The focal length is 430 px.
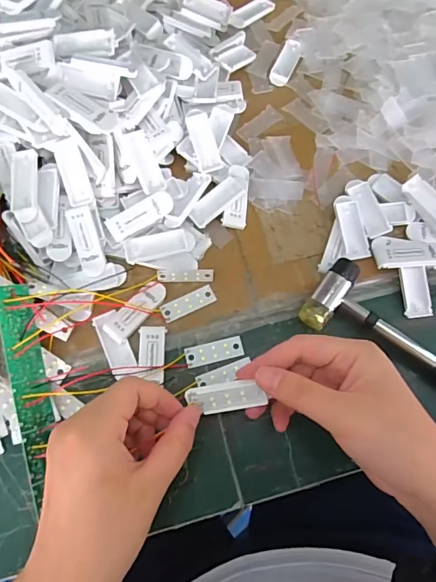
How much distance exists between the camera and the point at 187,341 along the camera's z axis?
352 millimetres

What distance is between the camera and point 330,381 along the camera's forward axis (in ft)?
0.899

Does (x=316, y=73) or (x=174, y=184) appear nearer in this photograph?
(x=174, y=184)

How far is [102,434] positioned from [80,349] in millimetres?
133

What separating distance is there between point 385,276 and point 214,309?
150 millimetres

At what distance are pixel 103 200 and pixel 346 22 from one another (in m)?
0.311

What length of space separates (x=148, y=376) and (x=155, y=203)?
0.467 feet

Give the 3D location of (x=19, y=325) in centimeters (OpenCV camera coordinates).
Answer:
(-14.4, 2.5, 31.4)

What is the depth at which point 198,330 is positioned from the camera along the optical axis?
0.353 meters

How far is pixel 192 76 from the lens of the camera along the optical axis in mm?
397

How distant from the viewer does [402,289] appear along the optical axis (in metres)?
0.361

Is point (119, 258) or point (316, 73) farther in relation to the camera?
point (316, 73)

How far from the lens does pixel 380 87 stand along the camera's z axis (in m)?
0.401

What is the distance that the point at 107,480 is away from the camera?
0.737ft

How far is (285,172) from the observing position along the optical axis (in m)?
0.392

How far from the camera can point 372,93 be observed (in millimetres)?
402

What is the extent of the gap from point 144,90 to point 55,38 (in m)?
0.085

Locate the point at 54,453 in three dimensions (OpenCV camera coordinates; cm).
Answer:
(-9.0, 9.0, 23.8)

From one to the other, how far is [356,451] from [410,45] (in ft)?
1.269

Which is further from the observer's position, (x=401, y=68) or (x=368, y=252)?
(x=401, y=68)

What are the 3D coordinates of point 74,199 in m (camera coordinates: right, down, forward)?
(-0.118, -0.075, 0.354)
